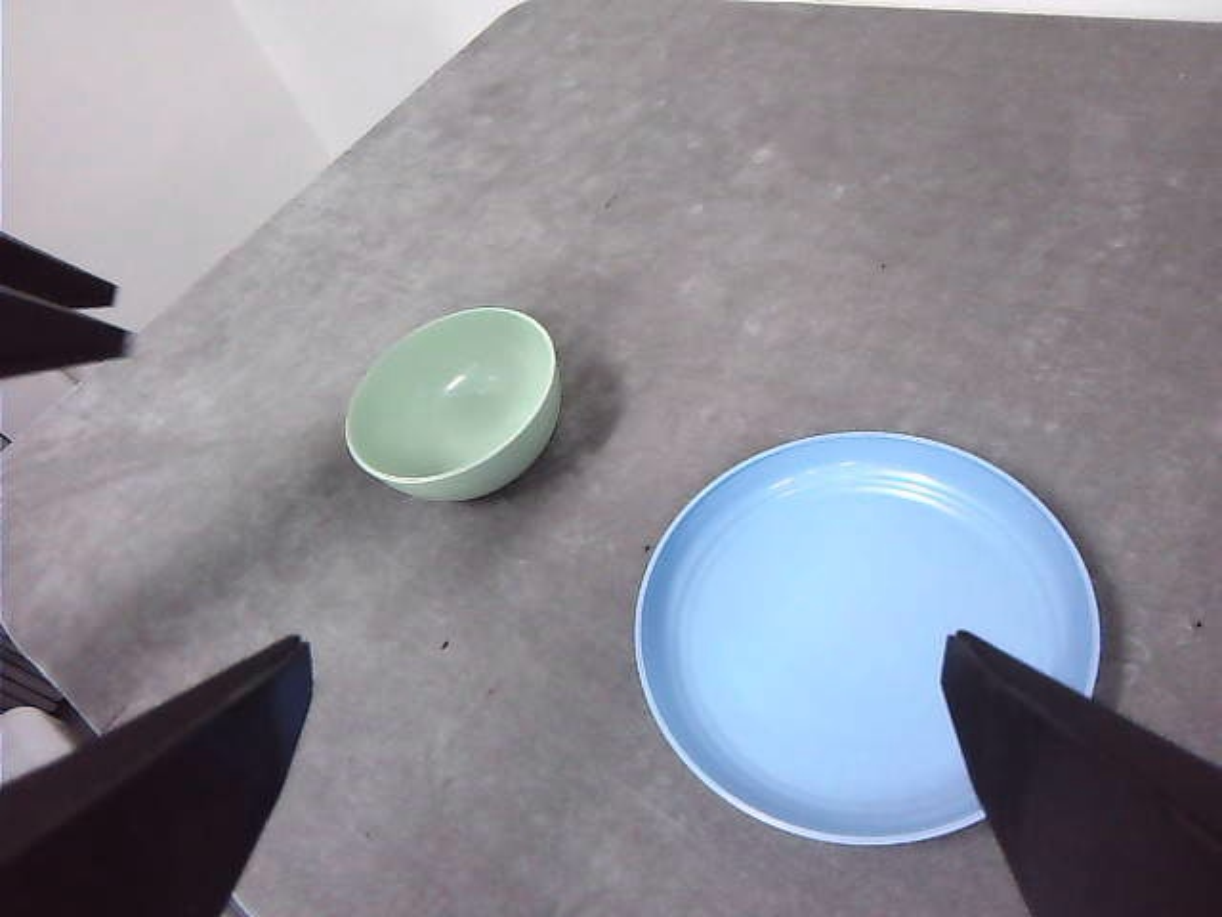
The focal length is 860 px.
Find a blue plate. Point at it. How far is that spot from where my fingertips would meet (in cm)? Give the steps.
Where the fingertips would meet: pixel (633, 662), depth ≈ 12.3 cm
Blue plate: pixel (869, 629), depth ≈ 40.8 cm
Forward = object depth − fingertip depth = 40.8 − 12.3 = 28.5 cm
Right of the fingertips ≈ 11.4 cm
Down from the fingertips ≈ 5.3 cm
Distance = √(forward² + right² + down²) = √(28.5² + 11.4² + 5.3²) = 31.1 cm
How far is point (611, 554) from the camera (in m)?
0.480
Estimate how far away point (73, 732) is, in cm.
51.7
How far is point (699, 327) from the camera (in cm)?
57.3
